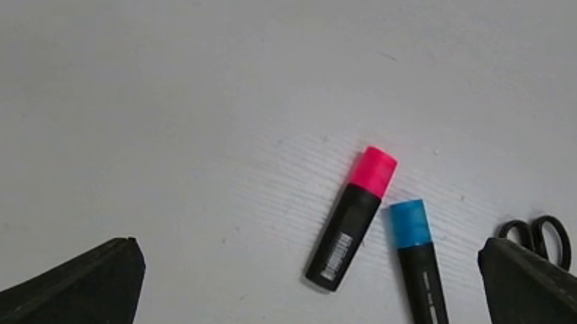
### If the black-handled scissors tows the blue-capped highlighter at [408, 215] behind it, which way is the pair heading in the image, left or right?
Right

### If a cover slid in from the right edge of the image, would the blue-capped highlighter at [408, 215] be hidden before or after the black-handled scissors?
After

